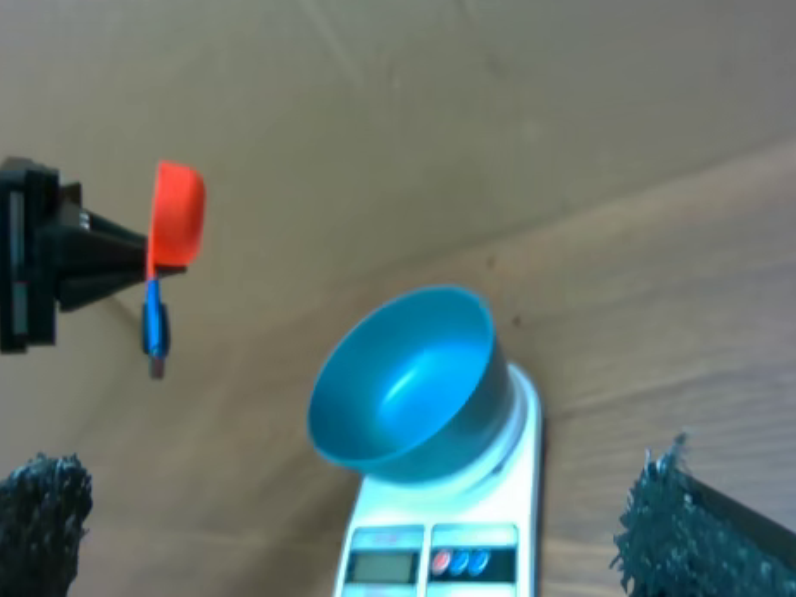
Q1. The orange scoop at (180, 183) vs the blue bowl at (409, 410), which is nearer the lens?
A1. Should be the orange scoop.

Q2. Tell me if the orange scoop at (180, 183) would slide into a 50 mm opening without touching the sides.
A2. yes

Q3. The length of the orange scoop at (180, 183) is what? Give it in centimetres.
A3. around 6.0 cm

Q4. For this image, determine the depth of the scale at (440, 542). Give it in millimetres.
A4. Looks like 392 mm.

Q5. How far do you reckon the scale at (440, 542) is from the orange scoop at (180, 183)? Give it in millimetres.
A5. Straight line: 297 mm.

